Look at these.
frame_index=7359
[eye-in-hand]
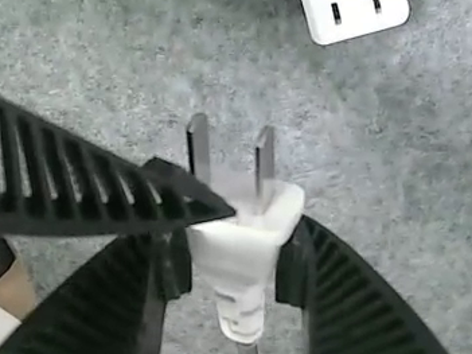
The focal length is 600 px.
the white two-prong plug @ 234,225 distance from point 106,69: 0.12 m
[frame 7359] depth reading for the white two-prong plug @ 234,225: 0.11 m
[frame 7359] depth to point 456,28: 0.19 m
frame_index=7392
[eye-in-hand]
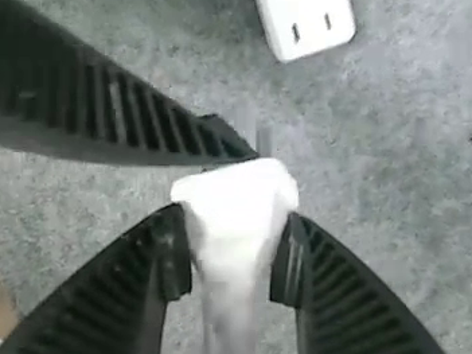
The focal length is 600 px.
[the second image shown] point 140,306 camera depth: 0.10 m
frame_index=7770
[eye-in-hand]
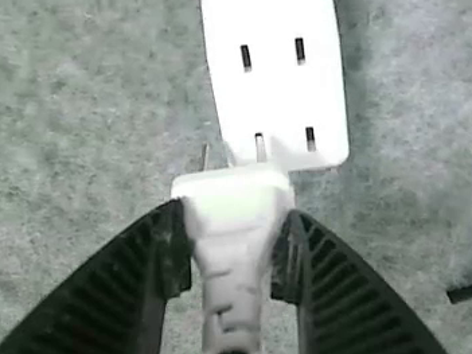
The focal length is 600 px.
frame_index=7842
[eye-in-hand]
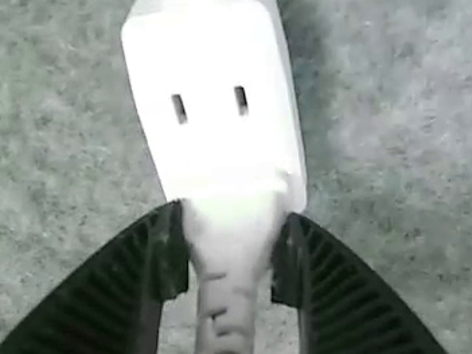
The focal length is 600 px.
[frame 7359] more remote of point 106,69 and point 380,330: point 106,69
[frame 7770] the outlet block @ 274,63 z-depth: 0.13 m
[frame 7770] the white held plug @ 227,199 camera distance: 0.12 m
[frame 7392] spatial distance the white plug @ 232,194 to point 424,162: 0.16 m
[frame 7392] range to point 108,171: 0.24 m
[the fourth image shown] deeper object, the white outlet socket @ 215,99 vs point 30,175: point 30,175
